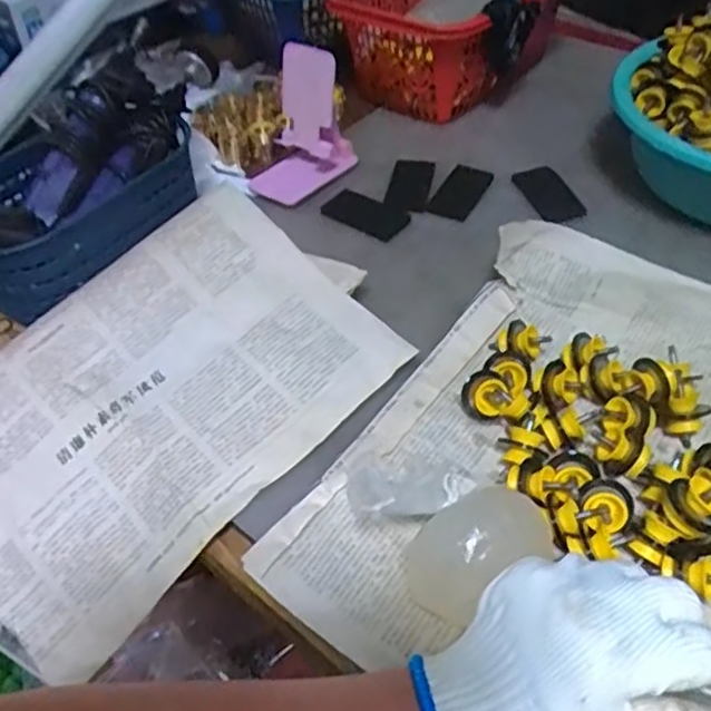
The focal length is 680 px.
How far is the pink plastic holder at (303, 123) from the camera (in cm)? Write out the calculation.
Opposite edges: (328, 51), (288, 206)
True size ≈ 15.6 cm
Apparent size = √((328 - 288)² + (206 - 51)²) = 160 px
Distance = focal length × true size / apparent size = 680 × 15.6 / 160 = 66.3 cm
